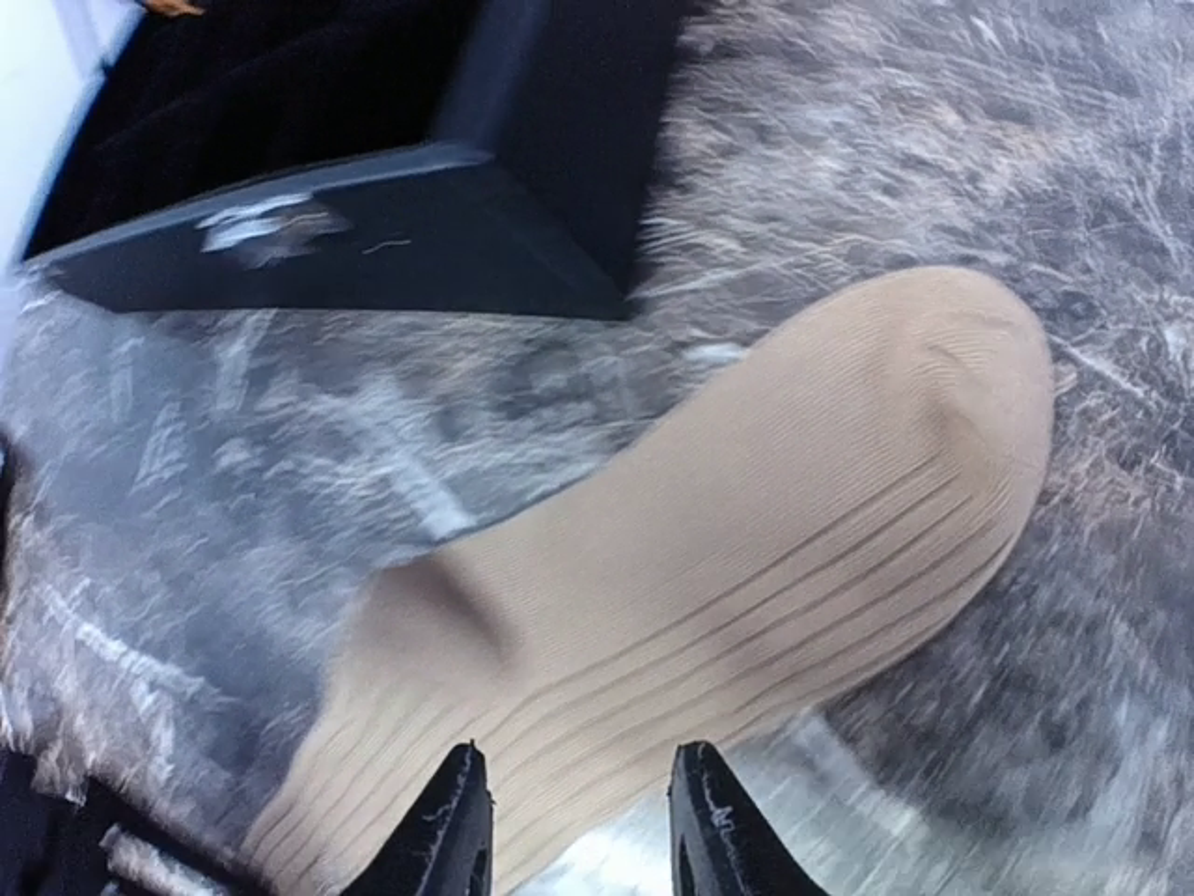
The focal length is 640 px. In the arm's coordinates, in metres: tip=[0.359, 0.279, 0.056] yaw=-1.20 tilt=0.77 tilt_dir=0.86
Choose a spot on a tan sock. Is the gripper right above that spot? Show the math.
Tan sock: at (818, 508)
Where the gripper would land: (672, 716)
Offset right in the image ≈ 0.034 m
Offset up in the image ≈ 0.047 m
Image right, in the arm's axes = (cos(yaw), sin(yaw)) = (cos(-1.20), sin(-1.20)) = (0.362, -0.932)
Image up, in the arm's axes = (-sin(yaw), cos(yaw)) = (0.932, 0.362)
Move = offset right × image right + offset up × image up = 0.034 × (0.362, -0.932) + 0.047 × (0.932, 0.362) = (0.056, -0.015) m
Goal = tip + move = (0.359, 0.279) + (0.056, -0.015) = (0.415, 0.264) m
Distance to move = √(0.056² + (-0.015)²) = 0.058 m
Lined up (within 0.02 m)? 0.058 ≥ 0.02, so no
